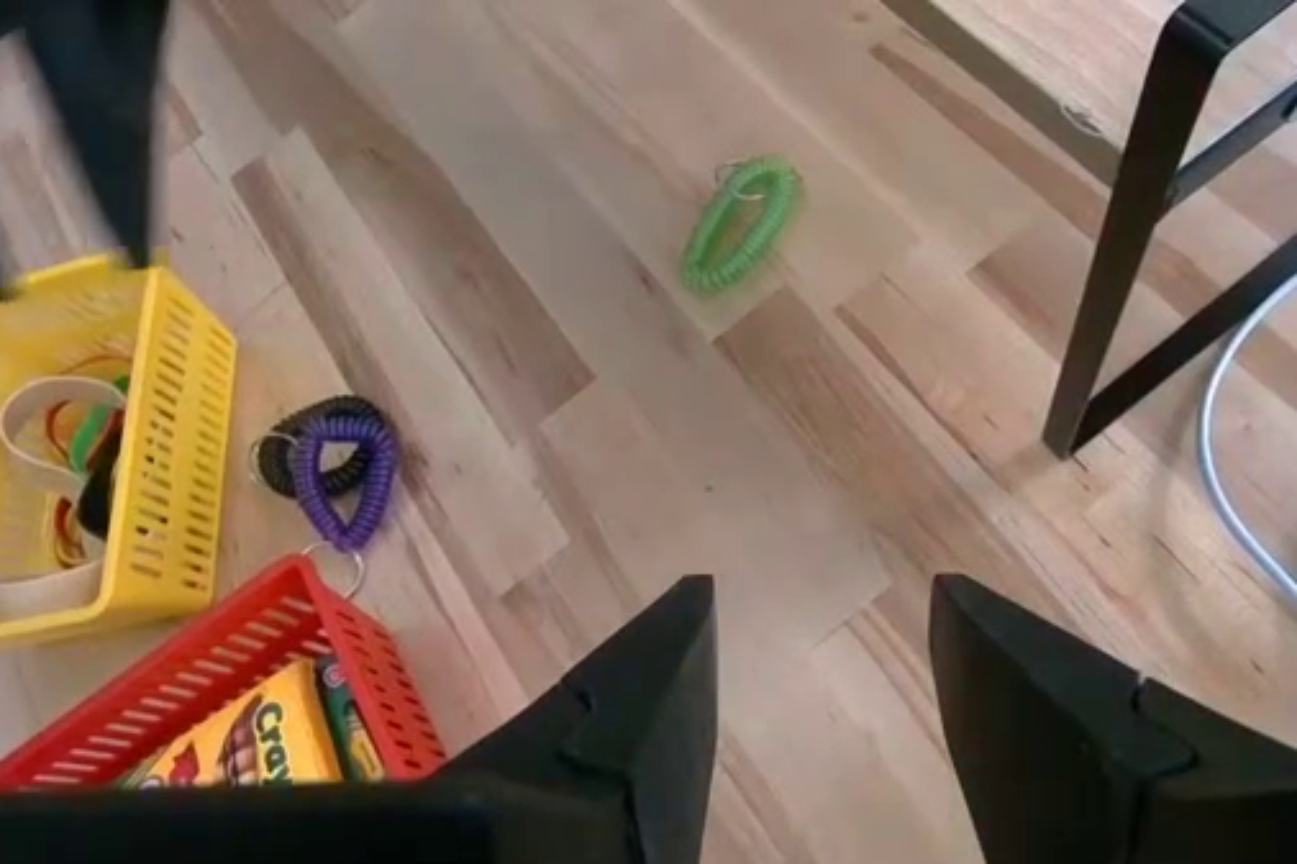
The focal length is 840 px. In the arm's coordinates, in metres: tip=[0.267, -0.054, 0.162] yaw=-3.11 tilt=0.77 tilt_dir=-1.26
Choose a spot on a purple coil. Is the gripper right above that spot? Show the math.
Purple coil: pixel (334, 473)
Going straight down, the gripper lands at: (934, 712)
Gap right in the image ~ -0.230 m
Gap up in the image ~ 0.094 m
Image right, in the arm's axes = (cos(yaw), sin(yaw)) = (cos(-3.11), sin(-3.11)) = (-1.000, -0.032)
Image up, in the arm's axes = (-sin(yaw), cos(yaw)) = (0.032, -1.000)
Move = gap right * image right + gap up * image up = -0.230 * (-1.000, -0.032) + 0.094 * (0.032, -1.000) = (0.233, -0.087) m
Goal = tip + move = (0.267, -0.054) + (0.233, -0.087) = (0.500, -0.141) m
Length of the move = sqrt(0.233**2 + (-0.087)**2) = 0.249 m
Lined up (within 0.02 m)? 0.249 >= 0.02, so no
